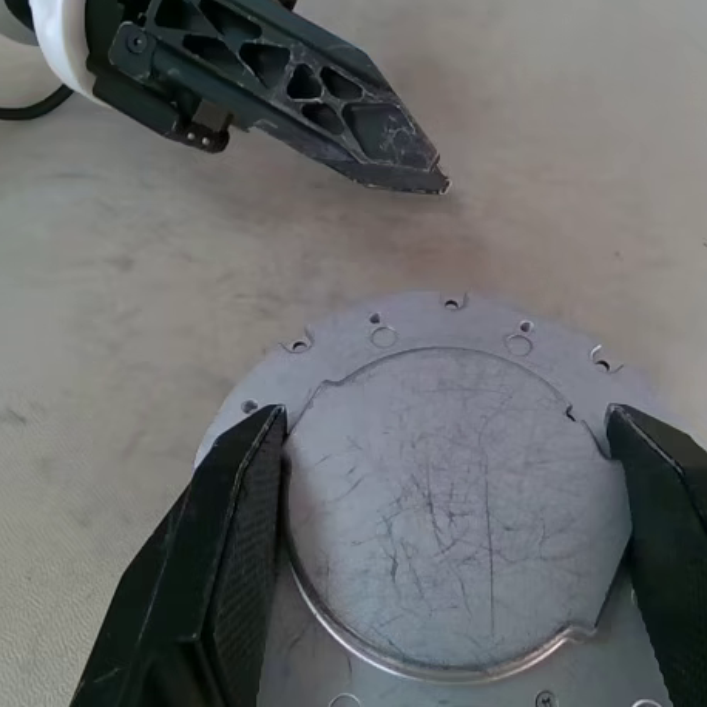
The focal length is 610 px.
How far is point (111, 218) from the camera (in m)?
0.185
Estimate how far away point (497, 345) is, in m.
0.113
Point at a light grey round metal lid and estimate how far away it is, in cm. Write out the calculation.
Pixel: (459, 510)
Edges: (223, 408), (622, 551)
Size in pixels = √((622 − 223)² + (551 − 408)²) = 424 px
Physical size ≈ 6.9 cm
Depth = focal length × physical size ÷ size in pixels = 610 × 6.9 ÷ 424 = 9.9 cm
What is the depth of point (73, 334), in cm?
16.2
